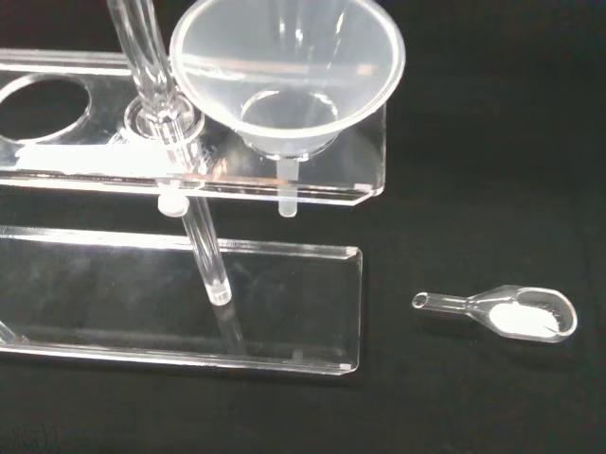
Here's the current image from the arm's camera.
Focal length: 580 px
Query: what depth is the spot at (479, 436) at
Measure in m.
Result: 0.357
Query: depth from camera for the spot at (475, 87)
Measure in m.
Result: 0.530
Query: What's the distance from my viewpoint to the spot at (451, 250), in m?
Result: 0.432
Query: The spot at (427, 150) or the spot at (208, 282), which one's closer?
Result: spot at (208, 282)
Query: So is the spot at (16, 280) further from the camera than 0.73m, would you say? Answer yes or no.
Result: No.
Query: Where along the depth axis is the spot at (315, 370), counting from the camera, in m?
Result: 0.380
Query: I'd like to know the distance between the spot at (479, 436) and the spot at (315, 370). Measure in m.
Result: 0.108
